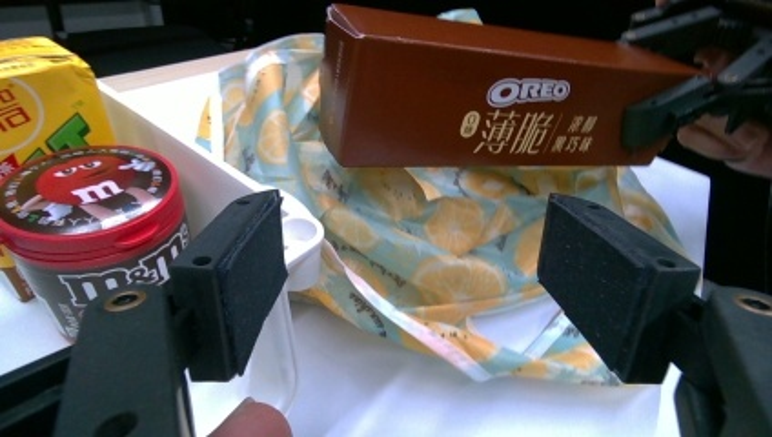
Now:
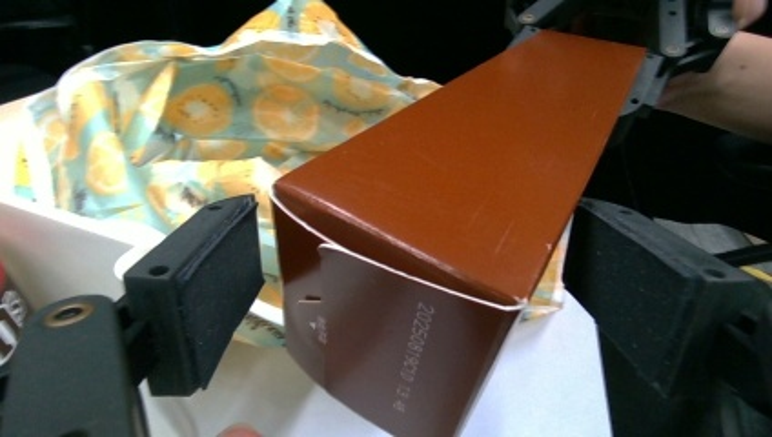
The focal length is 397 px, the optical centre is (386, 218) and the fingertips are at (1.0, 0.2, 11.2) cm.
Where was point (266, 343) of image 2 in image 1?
[369, 328]
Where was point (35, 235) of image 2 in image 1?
[211, 183]
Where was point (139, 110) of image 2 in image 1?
[300, 92]
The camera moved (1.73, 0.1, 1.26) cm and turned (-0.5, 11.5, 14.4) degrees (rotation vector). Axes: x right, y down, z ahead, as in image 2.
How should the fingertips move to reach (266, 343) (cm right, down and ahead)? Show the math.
Same point in image 1: (369, 328)
Lens distortion: small
With the camera's turn undone = (369, 328) rotated by (0.5, -11.5, -14.4) degrees = (317, 338)
Parallax in x = 317 - 266 = 51 px
Pixels from centre = 317 - 386 = -69 px
Depth = (focal length * move right - pixels from centre * move ahead) / parallax = (397 * 1.73 - (-69) * 1.26) / 51 = (686.81 - (-86.94)) / 51 = 773.75 / 51 = 15.2 cm
Right of the camera = (x - centre x) * depth / focal length = (266 - 386) * 15.2 / 397 = -4.6 cm
Down from the camera = (y - centre y) * depth / focal length = (343 - 218) * 15.2 / 397 = 4.8 cm
From the fingertips = (right, down, depth) - fingertips = (-4.6, 4.8, 15.2) - (1.0, 0.2, 11.2) = (-5.6, 4.6, 4.0) cm
Between the fingers? no
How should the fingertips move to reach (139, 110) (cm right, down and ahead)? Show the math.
Same point in image 1: (300, 92)
Lens distortion: small
With the camera's turn undone = (300, 92) rotated by (0.5, -11.5, -14.4) degrees = (180, 116)
Parallax in x = 180 - 139 = 41 px
Pixels from centre = 180 - 386 = -206 px
Depth = (focal length * move right - pixels from centre * move ahead) / parallax = (397 * 1.73 - (-206) * 1.26) / 41 = (686.81 - (-259.56)) / 41 = 946.37 / 41 = 23.1 cm
Right of the camera ≈ -14.5 cm
Down from the camera ≈ -6.4 cm
From the fingertips = (right, down, depth) - fingertips = (-14.5, -6.4, 23.1) - (1.0, 0.2, 11.2) = (-15.5, -6.6, 11.9) cm
Between the fingers? no
